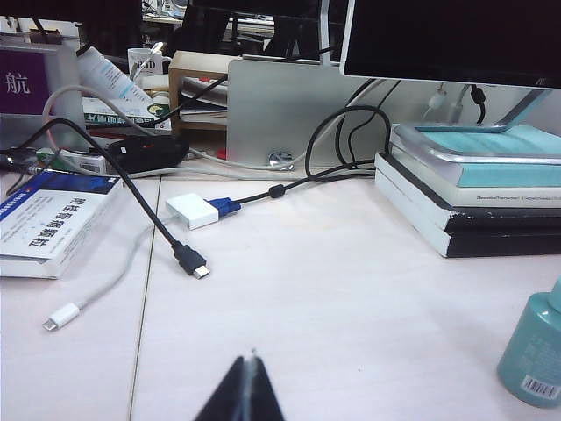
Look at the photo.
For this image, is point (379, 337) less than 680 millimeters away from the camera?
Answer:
Yes
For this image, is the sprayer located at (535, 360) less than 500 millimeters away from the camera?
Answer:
Yes
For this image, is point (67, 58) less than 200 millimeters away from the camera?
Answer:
No
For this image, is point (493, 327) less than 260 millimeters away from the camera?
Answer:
No
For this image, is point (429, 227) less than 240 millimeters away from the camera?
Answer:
No
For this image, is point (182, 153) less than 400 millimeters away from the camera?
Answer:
No
